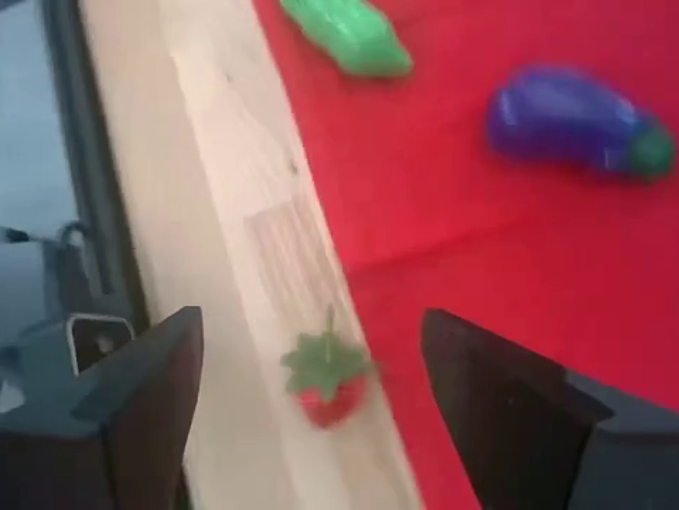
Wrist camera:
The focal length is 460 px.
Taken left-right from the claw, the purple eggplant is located 4.1 in to the right.
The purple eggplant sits 7.4 in from the camera.
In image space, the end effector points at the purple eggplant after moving up.
